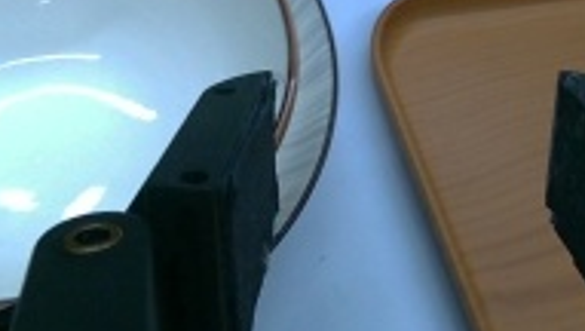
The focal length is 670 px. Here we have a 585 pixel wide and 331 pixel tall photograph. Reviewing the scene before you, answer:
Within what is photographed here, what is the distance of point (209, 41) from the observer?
172mm

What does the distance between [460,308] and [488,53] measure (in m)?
0.098

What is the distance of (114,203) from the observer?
195 mm

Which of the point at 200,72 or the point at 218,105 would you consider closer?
the point at 218,105

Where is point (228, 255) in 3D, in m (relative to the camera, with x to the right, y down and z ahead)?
(-0.007, 0.011, 0.081)

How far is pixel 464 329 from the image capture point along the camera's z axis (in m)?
0.195

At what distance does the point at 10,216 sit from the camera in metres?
0.189

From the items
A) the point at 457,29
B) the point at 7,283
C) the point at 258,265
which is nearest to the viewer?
the point at 258,265

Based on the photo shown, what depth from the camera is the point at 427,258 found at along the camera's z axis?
0.673ft

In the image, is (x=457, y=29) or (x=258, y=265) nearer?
(x=258, y=265)

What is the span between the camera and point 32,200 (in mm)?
192

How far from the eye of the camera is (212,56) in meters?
0.175

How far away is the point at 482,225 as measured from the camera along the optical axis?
0.209m

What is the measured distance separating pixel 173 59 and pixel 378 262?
0.277ft

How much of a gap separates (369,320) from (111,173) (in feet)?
0.281

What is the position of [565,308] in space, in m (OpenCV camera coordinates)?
(0.083, 0.044, 0.197)

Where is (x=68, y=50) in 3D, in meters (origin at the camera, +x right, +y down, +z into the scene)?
(-0.064, -0.033, 0.198)

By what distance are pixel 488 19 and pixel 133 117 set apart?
0.450ft

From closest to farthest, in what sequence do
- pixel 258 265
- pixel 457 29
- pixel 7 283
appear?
pixel 258 265 → pixel 7 283 → pixel 457 29

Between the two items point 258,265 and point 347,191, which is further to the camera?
point 347,191

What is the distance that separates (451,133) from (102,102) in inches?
4.45

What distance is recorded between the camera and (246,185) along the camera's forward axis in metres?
0.087

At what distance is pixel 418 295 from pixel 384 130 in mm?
58
